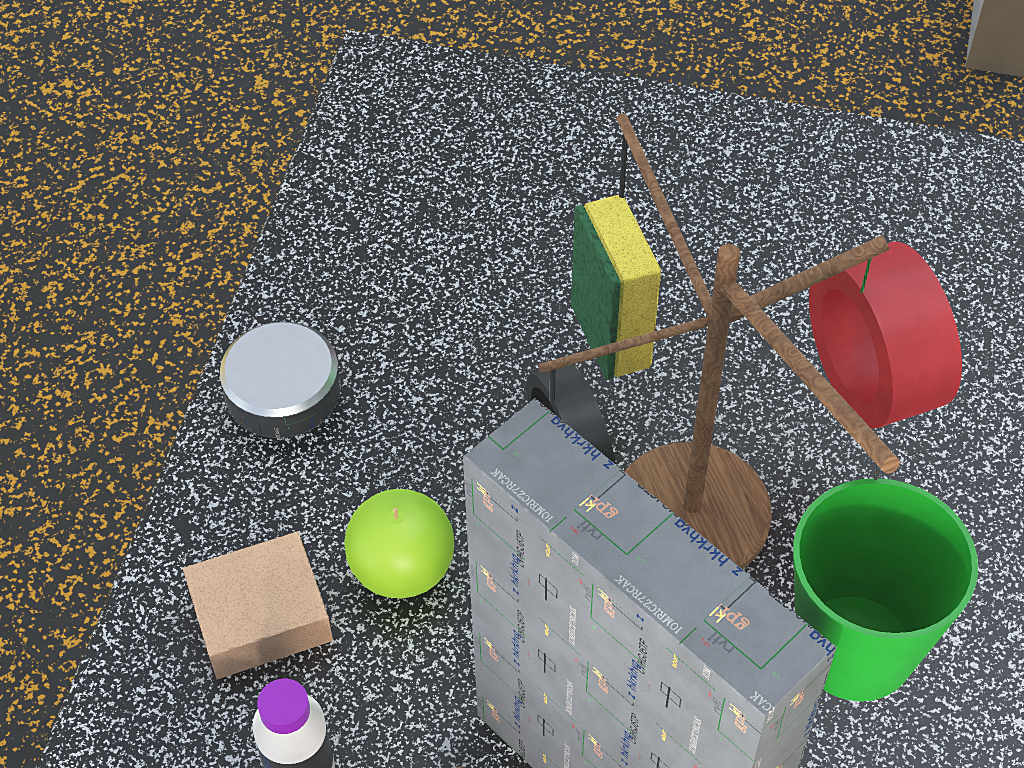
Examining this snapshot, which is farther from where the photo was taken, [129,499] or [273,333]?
[129,499]

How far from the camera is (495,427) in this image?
127.7 cm

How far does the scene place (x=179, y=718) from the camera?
3.763 feet

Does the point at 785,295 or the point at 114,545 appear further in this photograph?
the point at 114,545

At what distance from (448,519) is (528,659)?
0.656 feet

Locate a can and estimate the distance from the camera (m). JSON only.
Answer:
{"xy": [280, 379], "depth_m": 1.260}

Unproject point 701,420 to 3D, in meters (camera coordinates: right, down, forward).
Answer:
(0.121, 0.023, 1.125)

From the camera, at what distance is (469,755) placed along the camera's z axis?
113.0 centimetres

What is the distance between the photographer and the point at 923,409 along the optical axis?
1.11m

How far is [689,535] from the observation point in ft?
2.83

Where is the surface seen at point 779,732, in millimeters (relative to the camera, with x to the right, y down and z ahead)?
(130, 169, 852)

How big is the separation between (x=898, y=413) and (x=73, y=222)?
5.325ft

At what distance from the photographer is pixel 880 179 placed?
141.2 centimetres

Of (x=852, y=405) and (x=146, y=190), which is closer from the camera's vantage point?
(x=852, y=405)

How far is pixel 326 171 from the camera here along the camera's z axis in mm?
1422

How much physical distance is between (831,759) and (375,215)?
1.826ft

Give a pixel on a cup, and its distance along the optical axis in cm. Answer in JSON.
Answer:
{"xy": [880, 580], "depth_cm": 93.5}

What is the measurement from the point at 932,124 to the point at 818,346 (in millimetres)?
1479

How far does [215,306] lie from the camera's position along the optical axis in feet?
7.77
